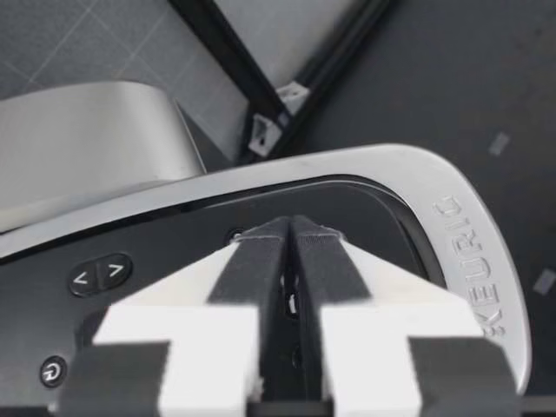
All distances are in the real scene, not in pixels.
Q1. Please determine how far apart pixel x=208, y=185 and pixel x=420, y=268 are.
A1. roughly 7.1 cm

Q2. Can you tell how far pixel x=208, y=185 is from the camera?
A2. roughly 17.8 cm

Q3. Does pixel x=420, y=268 appear closer to the camera than pixel x=151, y=95 in this picture?
A3. yes

Q4. Give me the depth of pixel x=461, y=162.
A4. roughly 44.9 cm

